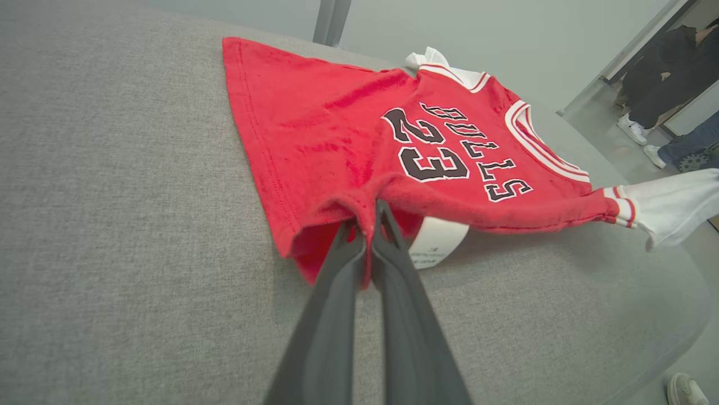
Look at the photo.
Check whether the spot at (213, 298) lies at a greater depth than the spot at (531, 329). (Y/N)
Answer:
N
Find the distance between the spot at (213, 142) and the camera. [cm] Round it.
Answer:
20
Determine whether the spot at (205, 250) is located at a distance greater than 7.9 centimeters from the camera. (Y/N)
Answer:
Y
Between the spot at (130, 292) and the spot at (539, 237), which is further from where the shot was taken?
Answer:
spot at (539, 237)
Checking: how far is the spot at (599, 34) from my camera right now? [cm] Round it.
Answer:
82
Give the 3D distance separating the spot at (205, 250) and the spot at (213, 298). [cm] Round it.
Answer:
3
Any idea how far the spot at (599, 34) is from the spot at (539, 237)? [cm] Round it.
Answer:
98
